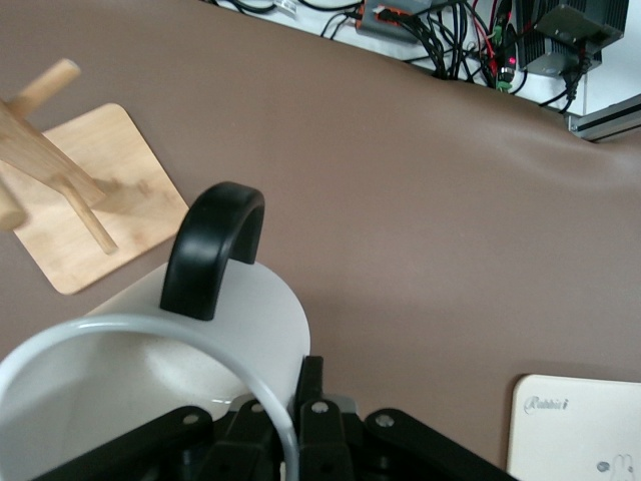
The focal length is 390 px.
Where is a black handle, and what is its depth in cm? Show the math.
Location: (221, 225)
Opposite edges: (195, 318), (233, 183)
Size in the image = sqrt((233 - 195)^2 + (318 - 183)^2) = 140 px
Real size: about 4.4 cm
Distance = focal length * real size / size in the image = 390 * 4.4 / 140 = 12.3 cm
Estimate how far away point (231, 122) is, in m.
0.485
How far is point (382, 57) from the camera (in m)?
0.558
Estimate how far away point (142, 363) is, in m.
0.180
